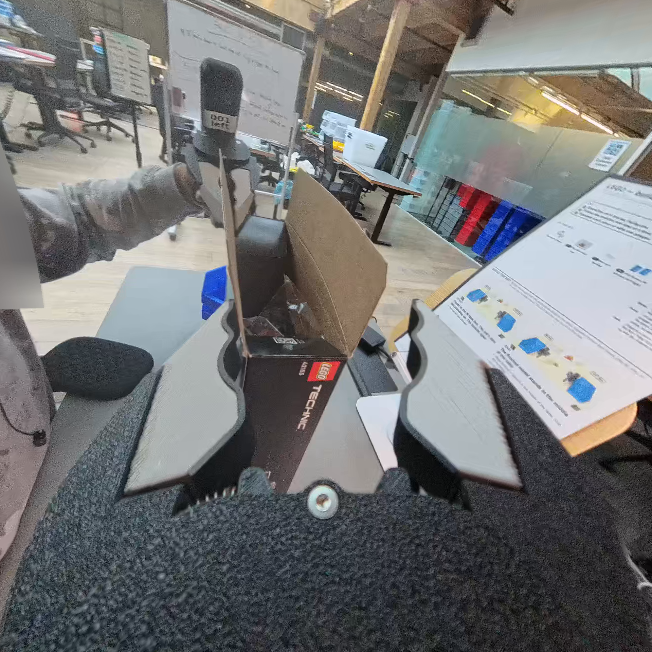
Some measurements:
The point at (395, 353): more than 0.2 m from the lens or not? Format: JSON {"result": true}
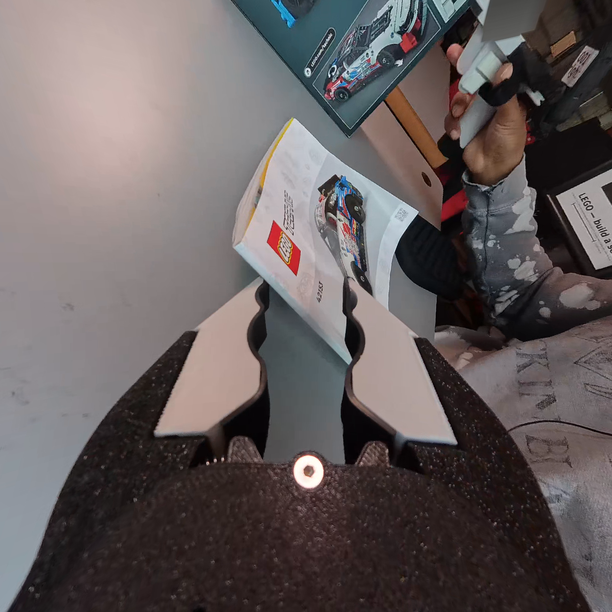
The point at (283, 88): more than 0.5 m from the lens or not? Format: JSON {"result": false}
